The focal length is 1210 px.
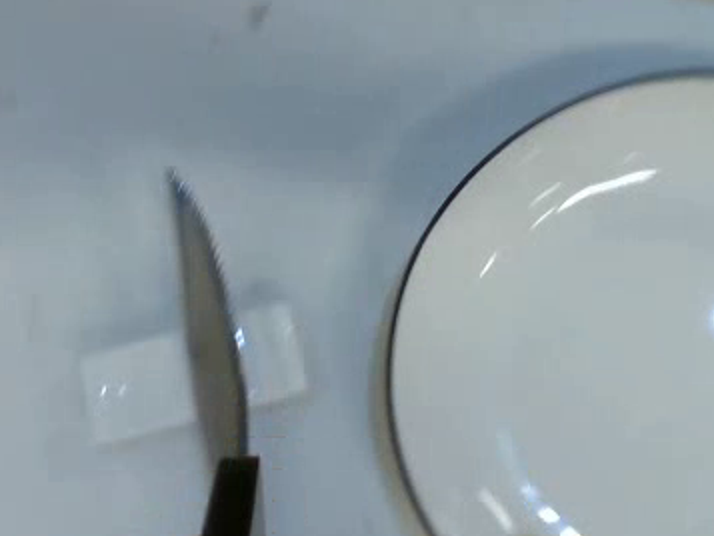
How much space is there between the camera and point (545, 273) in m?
0.38

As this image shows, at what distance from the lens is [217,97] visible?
1.360 feet

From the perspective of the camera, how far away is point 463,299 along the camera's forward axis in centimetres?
37.4

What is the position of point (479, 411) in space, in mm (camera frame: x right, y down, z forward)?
(38, 44, 376)

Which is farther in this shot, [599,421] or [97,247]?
[97,247]

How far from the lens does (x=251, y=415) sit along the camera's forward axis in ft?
1.29

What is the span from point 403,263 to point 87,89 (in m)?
0.13

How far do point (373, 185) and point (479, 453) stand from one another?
9.5 centimetres

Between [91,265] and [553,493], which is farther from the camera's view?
[91,265]

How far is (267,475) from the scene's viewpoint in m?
0.39

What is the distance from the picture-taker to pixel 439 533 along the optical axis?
35.8 centimetres

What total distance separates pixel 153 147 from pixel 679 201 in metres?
0.17

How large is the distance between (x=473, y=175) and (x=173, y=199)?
0.11 meters

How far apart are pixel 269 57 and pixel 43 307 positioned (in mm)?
116

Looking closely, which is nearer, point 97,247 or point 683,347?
point 683,347

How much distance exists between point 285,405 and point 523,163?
106 mm

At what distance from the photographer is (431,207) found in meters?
0.40

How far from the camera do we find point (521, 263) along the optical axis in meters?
0.38

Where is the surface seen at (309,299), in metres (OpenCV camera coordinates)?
(-0.016, 0.010, 0.399)

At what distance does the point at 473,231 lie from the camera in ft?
1.22

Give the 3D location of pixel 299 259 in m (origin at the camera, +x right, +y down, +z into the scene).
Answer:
(-0.019, -0.003, 0.402)
